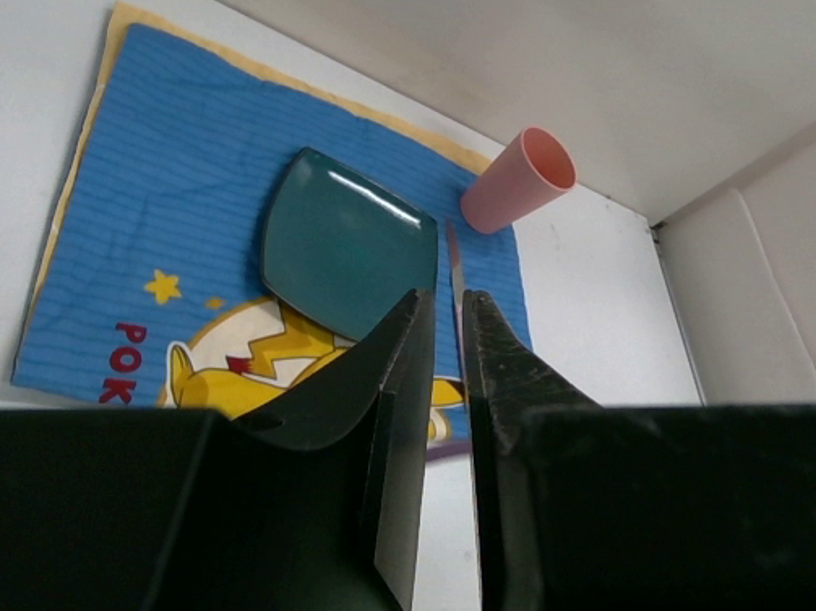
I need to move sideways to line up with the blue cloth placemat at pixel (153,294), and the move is 0.232 m to the left.
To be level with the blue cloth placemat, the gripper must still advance 0.181 m.
